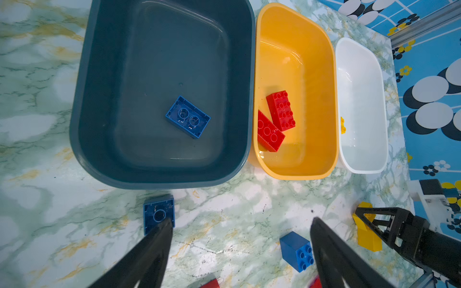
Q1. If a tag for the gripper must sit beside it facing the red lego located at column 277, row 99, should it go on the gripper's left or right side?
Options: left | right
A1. right

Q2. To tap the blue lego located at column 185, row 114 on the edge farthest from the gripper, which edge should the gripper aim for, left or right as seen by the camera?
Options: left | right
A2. left

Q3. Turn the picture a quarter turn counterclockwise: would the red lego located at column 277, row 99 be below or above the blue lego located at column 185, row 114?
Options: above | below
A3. above

